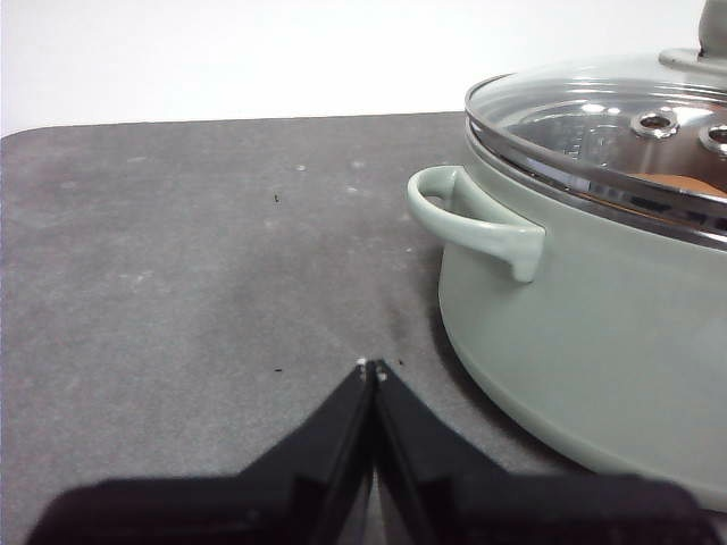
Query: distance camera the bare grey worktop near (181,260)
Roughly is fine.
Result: Maybe 0.40 m.
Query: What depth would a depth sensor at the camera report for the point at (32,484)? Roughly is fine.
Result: I'd estimate 0.24 m.
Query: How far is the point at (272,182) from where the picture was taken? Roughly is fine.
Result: I'd say 0.54 m.
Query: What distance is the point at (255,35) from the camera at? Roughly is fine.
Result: 0.67 m, roughly.
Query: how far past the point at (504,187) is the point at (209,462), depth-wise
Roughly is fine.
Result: It's 0.04 m deeper.
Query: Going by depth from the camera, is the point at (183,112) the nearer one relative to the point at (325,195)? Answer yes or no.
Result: No.
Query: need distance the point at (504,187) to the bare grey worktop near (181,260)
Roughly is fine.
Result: Just about 0.28 m.
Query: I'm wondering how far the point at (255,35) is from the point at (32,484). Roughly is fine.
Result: The distance is about 0.59 m.
